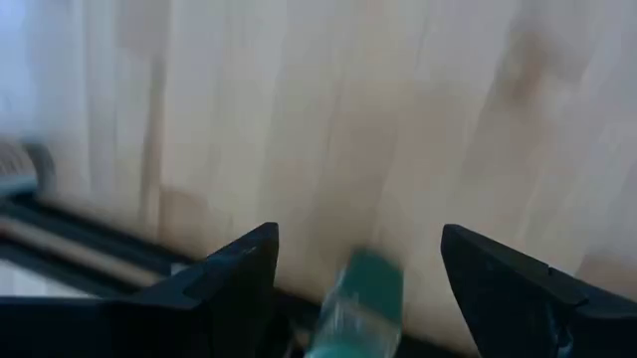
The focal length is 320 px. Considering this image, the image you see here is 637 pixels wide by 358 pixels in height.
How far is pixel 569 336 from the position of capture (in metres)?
0.054

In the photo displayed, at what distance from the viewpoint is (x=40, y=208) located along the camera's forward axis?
0.304m

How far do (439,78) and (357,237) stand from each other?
0.125m

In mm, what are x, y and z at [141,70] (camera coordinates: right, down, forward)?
(-140, -88, 250)

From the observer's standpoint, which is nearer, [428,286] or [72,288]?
[428,286]

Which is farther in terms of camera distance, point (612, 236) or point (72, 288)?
point (72, 288)

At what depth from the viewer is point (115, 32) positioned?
9.71 inches

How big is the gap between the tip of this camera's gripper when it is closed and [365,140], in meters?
0.127

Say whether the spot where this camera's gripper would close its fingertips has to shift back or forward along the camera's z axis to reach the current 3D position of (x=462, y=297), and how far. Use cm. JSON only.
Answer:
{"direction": "back", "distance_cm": 1.9}

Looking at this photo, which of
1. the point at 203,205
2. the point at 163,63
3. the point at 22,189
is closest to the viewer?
the point at 163,63

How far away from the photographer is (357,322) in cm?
17.3

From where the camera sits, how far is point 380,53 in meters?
0.208

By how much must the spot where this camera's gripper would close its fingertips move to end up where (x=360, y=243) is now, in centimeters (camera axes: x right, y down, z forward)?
(2.0, 2.8, 13.7)

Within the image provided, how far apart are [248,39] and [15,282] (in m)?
0.356

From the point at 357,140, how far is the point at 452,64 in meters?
0.076

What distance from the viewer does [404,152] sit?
22.1 centimetres

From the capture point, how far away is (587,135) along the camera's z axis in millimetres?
193

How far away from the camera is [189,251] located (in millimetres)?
287

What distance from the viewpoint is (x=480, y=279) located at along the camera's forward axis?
0.262ft

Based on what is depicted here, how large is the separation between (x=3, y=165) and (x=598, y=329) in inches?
15.07

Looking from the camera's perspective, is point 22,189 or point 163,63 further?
point 22,189

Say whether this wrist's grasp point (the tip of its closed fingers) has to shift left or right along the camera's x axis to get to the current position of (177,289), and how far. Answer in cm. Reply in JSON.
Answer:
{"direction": "left", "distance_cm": 3.9}

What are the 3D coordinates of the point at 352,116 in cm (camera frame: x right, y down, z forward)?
(2.2, -4.5, 22.3)

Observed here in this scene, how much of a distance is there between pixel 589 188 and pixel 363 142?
0.145 metres

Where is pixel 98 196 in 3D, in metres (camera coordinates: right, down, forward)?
(-0.206, 0.013, 0.294)

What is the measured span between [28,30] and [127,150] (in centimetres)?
12.5

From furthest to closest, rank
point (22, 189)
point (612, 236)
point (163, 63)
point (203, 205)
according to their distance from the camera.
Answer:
1. point (22, 189)
2. point (203, 205)
3. point (163, 63)
4. point (612, 236)
